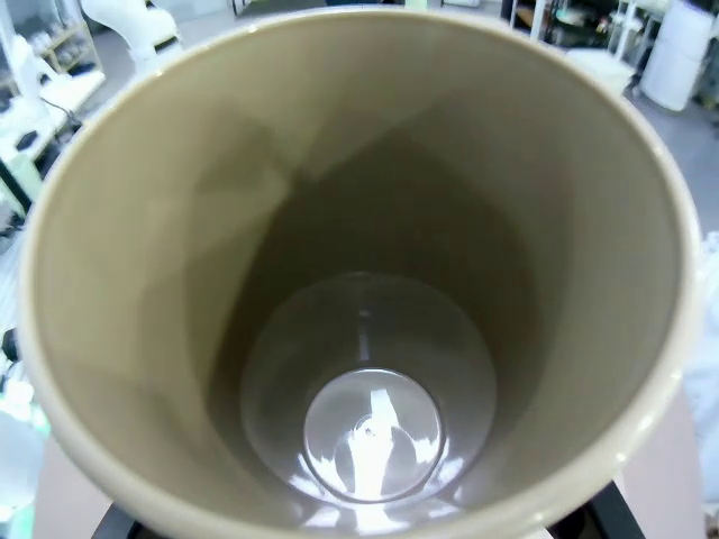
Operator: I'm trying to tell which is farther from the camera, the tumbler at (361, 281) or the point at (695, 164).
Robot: The point at (695, 164)
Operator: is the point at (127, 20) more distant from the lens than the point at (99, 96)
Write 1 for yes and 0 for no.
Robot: 0
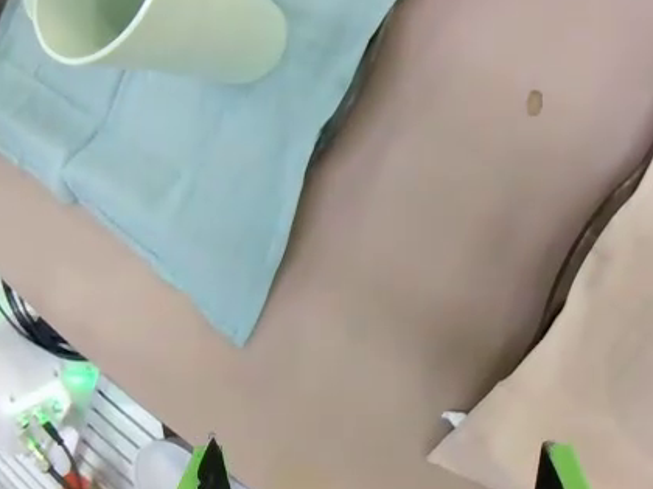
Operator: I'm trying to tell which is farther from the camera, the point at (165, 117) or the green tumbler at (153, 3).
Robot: The point at (165, 117)
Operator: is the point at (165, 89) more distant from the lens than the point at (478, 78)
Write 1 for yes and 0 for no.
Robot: 1
